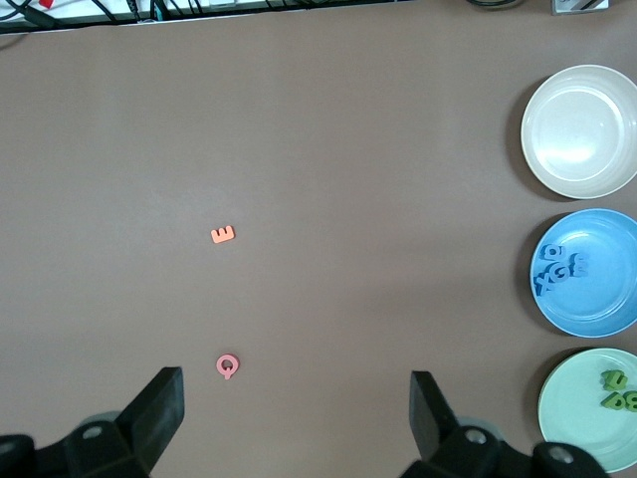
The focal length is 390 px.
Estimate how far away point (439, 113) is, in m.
0.59
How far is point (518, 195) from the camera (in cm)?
59.9
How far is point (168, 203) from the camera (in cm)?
59.0
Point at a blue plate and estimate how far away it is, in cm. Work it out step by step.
Pixel: (584, 258)
Edges: (583, 210), (583, 337)
Apparent size = 337 - 210 = 127 px
Real size ≈ 19.4 cm
Depth = focal length × real size / apparent size = 390 × 19.4 / 127 = 59.6 cm
